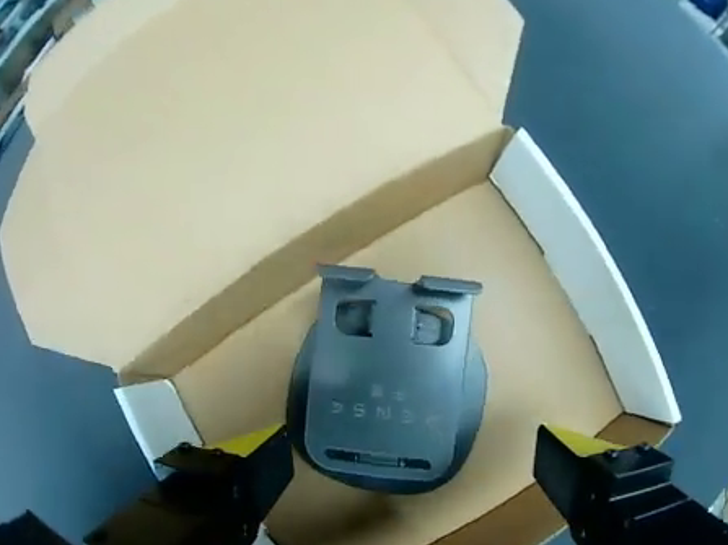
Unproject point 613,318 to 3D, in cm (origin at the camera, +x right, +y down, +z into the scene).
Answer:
(10.7, 1.7, 11.9)

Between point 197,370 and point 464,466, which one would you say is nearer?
point 464,466

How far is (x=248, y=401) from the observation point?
15.1 centimetres

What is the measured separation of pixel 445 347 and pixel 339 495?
3.53 inches

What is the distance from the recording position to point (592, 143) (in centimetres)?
15.9

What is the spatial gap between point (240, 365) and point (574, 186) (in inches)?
7.63

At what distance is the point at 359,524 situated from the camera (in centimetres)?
13.4

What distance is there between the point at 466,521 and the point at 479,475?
2.6cm

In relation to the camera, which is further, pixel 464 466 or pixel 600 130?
pixel 600 130

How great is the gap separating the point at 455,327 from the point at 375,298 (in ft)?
0.108

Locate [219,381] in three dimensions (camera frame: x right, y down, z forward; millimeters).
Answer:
(-73, 51, 153)

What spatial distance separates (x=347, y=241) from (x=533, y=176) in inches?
3.37

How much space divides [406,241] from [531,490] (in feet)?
0.442

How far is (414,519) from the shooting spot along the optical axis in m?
0.131

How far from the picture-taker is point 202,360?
0.158 metres

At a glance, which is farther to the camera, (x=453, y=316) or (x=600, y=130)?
(x=600, y=130)

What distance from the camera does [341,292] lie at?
135mm

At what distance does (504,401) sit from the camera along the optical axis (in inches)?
5.45

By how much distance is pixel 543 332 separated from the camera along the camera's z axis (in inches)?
5.59

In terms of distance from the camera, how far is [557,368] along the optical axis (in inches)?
5.43

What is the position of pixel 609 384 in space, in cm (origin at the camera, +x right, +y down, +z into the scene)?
(12.2, 5.4, 13.2)
